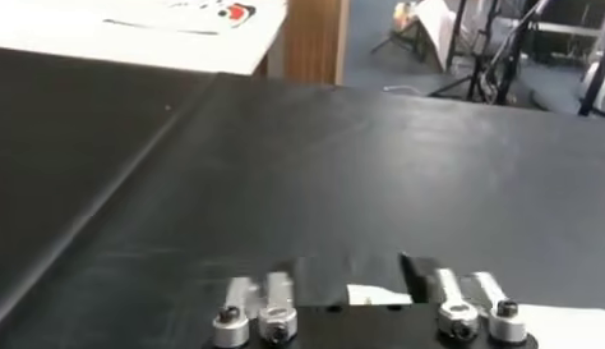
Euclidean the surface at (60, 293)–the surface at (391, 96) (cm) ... 40
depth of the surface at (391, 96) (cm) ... 51
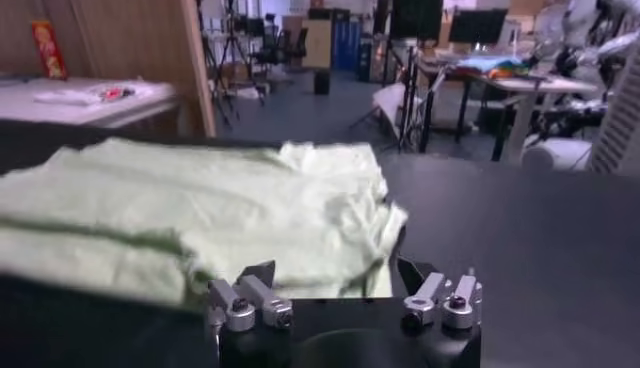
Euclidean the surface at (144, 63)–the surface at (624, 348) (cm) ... 173
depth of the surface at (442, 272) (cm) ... 32
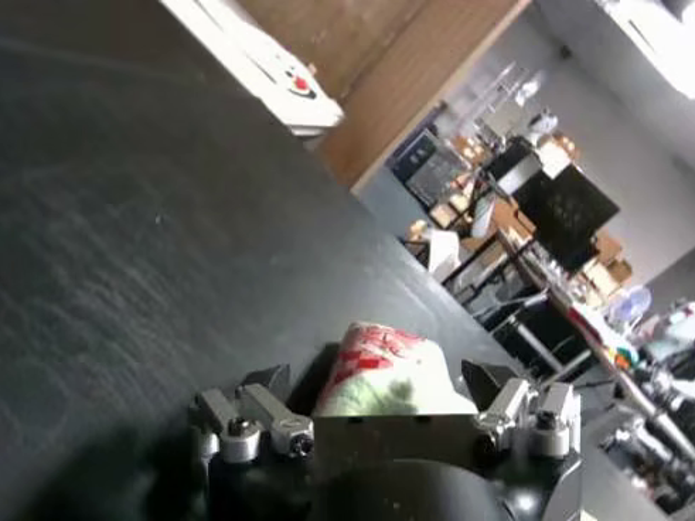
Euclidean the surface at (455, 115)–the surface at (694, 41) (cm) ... 311
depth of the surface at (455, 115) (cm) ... 727
